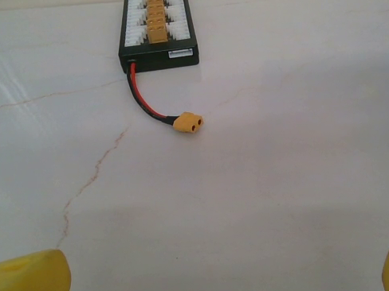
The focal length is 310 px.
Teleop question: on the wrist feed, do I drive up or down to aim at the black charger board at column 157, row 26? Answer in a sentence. To line up on the black charger board at column 157, row 26, the camera view shows the gripper should go up.
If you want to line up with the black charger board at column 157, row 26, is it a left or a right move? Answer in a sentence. Aligning the TCP with the black charger board at column 157, row 26 requires a shift to the left.
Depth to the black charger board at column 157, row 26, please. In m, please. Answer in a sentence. The distance between the lens and the black charger board at column 157, row 26 is 0.275 m.
